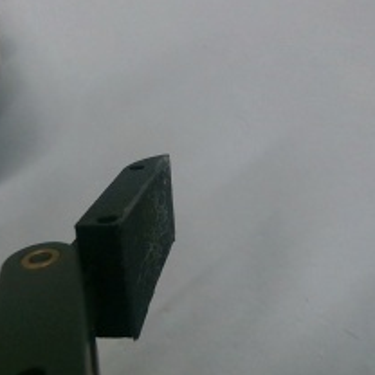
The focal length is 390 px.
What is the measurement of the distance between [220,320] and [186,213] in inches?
1.81

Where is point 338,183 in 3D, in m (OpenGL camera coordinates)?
(0.070, 0.002, -0.174)

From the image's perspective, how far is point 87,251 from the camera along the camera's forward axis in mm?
80

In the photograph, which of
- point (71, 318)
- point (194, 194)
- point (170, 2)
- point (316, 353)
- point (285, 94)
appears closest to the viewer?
point (71, 318)

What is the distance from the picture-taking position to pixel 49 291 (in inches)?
2.77

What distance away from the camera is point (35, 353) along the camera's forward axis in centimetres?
5.8

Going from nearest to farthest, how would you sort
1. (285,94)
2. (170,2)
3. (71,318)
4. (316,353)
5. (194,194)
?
(71,318), (316,353), (194,194), (285,94), (170,2)

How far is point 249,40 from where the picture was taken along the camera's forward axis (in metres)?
0.209

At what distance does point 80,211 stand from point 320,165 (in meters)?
0.108

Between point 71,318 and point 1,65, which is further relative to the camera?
point 1,65

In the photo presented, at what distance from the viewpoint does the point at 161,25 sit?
213mm

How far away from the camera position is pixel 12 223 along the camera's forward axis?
16.9cm

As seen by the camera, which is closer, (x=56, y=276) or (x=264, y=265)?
(x=56, y=276)

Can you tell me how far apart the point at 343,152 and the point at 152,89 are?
3.84 inches

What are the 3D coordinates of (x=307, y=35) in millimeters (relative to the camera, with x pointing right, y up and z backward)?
(67, 85, -211)

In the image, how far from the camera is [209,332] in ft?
0.487

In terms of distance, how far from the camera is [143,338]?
0.149 m

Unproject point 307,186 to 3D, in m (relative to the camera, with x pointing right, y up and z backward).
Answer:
(0.055, 0.000, -0.173)

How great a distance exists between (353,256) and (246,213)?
51 mm

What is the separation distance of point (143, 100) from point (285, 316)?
118 mm

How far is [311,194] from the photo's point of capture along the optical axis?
172 millimetres

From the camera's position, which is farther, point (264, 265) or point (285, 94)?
point (285, 94)

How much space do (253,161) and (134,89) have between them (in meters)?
0.067
